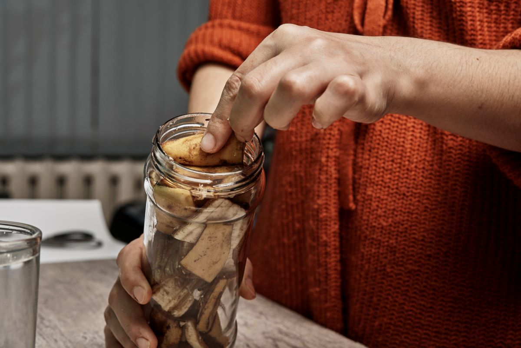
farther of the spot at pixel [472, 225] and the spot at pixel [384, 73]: The spot at pixel [472, 225].
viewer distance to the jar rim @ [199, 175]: 20.5 in.
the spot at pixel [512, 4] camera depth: 27.8 in.
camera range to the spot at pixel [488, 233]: 28.5 in.
